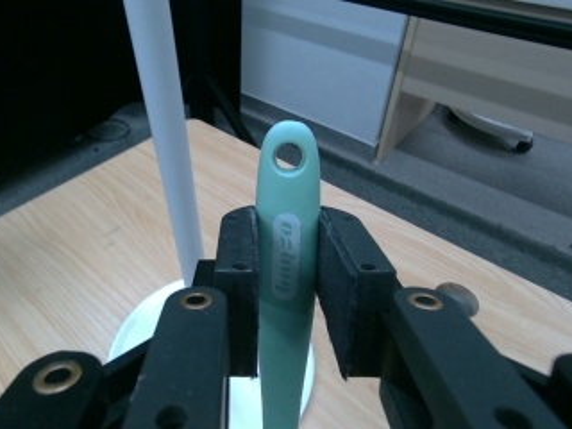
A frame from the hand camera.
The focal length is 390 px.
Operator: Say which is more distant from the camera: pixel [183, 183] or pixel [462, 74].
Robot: Pixel [462, 74].
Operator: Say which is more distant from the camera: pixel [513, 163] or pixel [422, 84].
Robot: Pixel [513, 163].
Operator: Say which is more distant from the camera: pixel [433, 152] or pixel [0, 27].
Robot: Pixel [433, 152].
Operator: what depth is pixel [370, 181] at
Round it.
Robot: 167 cm.
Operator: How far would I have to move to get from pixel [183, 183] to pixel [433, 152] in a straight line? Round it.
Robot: 178 cm.
